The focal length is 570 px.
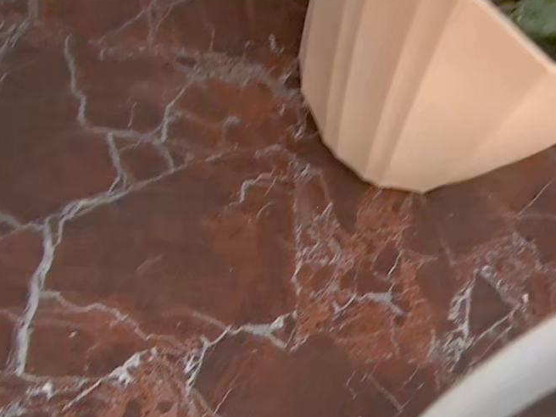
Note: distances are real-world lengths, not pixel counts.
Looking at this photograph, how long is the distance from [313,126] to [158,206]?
4.76 inches

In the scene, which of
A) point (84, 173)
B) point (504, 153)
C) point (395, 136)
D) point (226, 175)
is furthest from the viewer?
point (226, 175)

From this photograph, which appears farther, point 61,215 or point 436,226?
point 436,226

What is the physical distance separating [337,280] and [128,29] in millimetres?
200

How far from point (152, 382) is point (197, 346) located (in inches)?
1.28

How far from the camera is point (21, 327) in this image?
1.049 ft

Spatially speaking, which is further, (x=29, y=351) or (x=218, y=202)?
(x=218, y=202)

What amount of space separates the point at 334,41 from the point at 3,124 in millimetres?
192

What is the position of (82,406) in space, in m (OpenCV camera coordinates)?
(-0.107, 0.104, 0.315)

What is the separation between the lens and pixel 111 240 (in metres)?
0.348

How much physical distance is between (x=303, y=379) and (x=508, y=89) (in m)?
0.199

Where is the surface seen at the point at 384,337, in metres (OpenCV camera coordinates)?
(0.073, 0.084, 0.378)

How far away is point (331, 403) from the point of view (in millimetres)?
353

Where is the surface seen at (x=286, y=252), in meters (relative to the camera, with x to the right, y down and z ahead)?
(0.007, 0.029, 0.378)

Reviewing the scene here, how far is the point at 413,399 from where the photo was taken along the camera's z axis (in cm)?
37.0

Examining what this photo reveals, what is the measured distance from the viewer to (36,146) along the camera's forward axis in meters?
0.354

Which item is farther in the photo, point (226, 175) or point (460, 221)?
point (460, 221)

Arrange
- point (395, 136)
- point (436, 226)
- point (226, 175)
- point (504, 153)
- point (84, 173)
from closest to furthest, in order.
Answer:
point (504, 153), point (395, 136), point (84, 173), point (226, 175), point (436, 226)

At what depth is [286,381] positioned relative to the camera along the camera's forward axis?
0.350 metres

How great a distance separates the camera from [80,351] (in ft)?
1.062

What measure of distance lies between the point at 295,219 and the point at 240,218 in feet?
0.122

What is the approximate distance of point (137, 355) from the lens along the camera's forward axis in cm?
33.1

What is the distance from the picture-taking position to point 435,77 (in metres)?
0.276
